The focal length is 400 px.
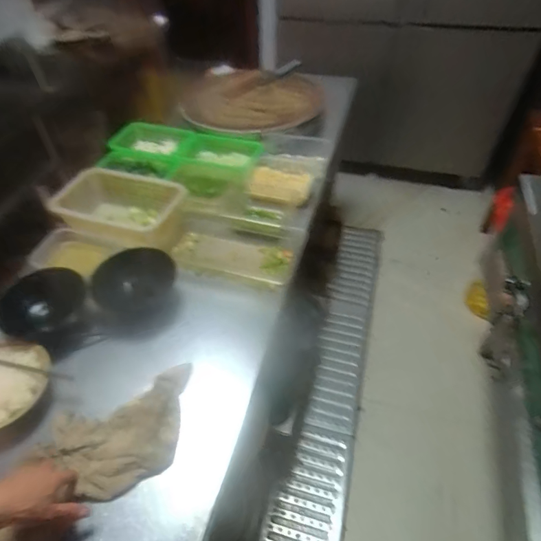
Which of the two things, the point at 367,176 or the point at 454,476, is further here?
the point at 367,176

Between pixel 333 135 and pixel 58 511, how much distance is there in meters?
1.085

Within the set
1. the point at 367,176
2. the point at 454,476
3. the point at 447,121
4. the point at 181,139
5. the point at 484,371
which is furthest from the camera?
the point at 367,176

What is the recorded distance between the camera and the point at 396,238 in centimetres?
201.0

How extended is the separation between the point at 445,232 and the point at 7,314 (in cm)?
181.1

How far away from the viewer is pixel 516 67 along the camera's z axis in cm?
171.7

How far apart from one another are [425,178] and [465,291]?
26.03 inches

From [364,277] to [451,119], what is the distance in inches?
33.06

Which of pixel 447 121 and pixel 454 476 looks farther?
pixel 447 121

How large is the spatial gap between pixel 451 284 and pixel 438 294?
0.070 m

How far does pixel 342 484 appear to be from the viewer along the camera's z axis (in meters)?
1.261

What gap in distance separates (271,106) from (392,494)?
138.1 cm

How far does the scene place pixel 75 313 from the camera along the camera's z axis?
2.459ft

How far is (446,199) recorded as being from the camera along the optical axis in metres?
2.007

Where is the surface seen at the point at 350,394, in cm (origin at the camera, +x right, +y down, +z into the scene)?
(28.2, 44.2, 141.0)

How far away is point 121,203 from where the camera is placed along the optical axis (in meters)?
1.020

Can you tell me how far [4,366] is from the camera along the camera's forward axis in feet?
2.069

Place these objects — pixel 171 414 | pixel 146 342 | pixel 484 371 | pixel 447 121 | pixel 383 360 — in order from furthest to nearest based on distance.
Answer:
pixel 447 121 > pixel 383 360 > pixel 484 371 > pixel 146 342 > pixel 171 414

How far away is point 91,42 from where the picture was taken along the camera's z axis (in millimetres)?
1743

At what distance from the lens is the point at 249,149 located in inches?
43.12

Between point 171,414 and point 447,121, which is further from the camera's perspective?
point 447,121

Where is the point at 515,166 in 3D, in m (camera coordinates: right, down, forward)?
(1.039, -0.437, 1.791)

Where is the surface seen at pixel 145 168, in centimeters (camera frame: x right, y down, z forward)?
(-34.9, -28.3, 110.8)
